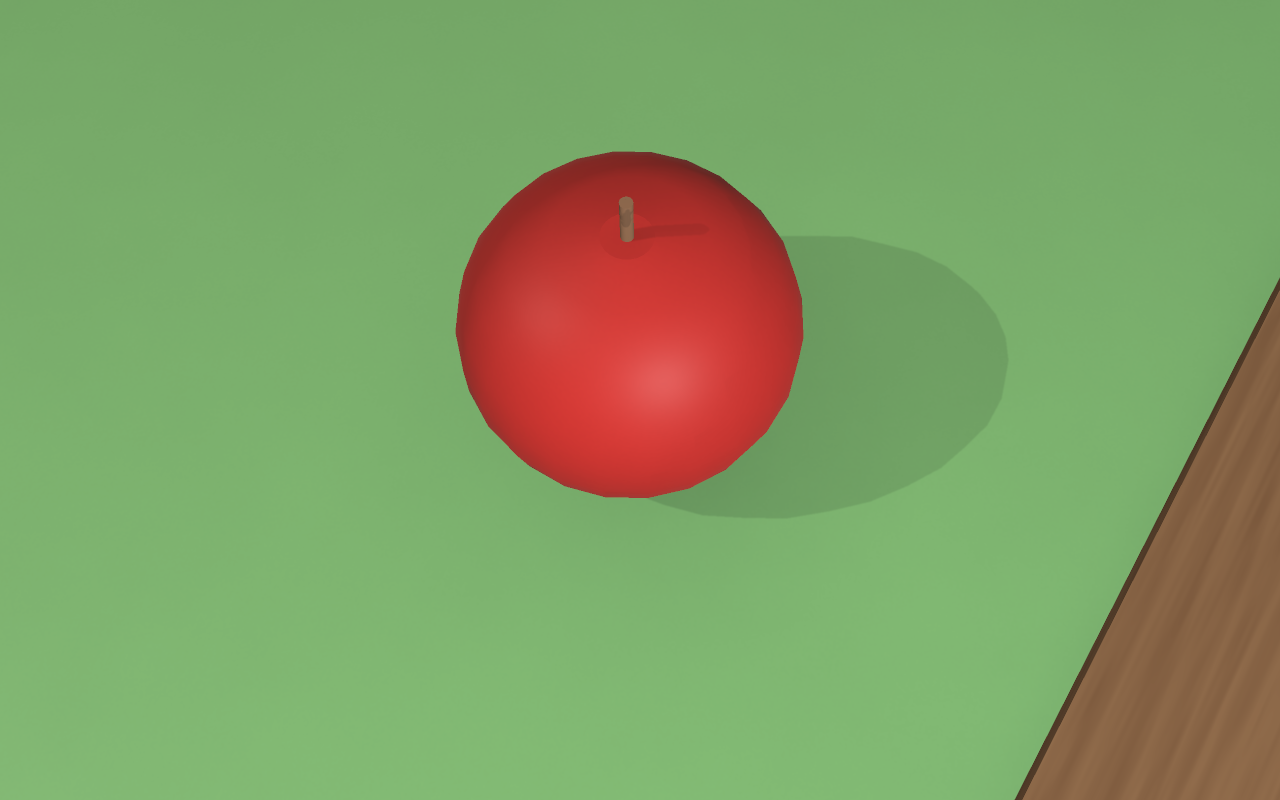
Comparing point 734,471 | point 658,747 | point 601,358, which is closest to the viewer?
point 601,358

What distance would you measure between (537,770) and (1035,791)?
3.73 inches

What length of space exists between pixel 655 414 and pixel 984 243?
0.384 ft

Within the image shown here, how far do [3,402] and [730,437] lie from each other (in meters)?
0.17

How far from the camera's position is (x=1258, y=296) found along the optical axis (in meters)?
0.29

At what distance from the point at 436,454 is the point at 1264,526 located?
0.17 meters

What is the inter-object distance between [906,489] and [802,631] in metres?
0.04

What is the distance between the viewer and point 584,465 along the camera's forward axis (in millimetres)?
229

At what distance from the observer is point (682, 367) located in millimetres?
217

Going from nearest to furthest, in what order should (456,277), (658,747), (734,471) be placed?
(658,747), (734,471), (456,277)

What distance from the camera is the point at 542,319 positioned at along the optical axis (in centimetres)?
21.9

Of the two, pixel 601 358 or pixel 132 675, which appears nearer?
pixel 601 358

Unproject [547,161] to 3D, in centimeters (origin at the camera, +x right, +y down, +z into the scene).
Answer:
(-2.3, -6.0, 30.7)

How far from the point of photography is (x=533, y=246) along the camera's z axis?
0.732 feet

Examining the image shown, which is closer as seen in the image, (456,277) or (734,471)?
(734,471)

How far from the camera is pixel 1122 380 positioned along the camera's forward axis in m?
0.28

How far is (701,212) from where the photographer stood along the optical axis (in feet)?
0.74

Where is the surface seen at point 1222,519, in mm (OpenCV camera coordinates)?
(121, 25, 254)

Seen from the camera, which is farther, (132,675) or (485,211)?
(485,211)

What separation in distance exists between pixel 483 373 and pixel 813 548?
82 millimetres

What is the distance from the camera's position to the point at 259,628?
25.4cm

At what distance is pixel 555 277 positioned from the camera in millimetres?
219

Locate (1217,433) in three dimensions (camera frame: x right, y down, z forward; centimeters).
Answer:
(12.4, 0.7, 26.3)
